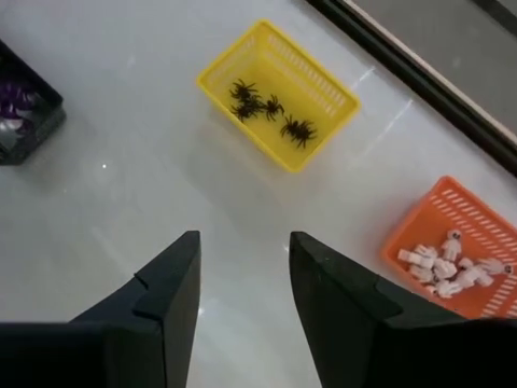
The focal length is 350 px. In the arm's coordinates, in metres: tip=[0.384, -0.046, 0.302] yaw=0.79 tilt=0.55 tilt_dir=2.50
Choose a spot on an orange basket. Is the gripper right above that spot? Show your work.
Orange basket: pixel (450, 209)
Going straight down, the gripper lands at: (251, 256)
Error right in the picture ≈ 0.225 m
Error up in the picture ≈ 0.053 m
Picture right, in the arm's axes = (cos(yaw), sin(yaw)) = (cos(0.79), sin(0.79)) = (0.704, 0.710)
Picture up, in the arm's axes = (-sin(yaw), cos(yaw)) = (-0.710, 0.704)
Move = error right × picture right + error up × picture up = 0.225 × (0.704, 0.710) + 0.053 × (-0.710, 0.704) = (0.121, 0.197) m
Goal = tip + move = (0.384, -0.046) + (0.121, 0.197) = (0.505, 0.151) m
Length of the move = √(0.121² + 0.197²) = 0.231 m
Lined up (within 0.02 m)? 0.231 ≥ 0.02, so no
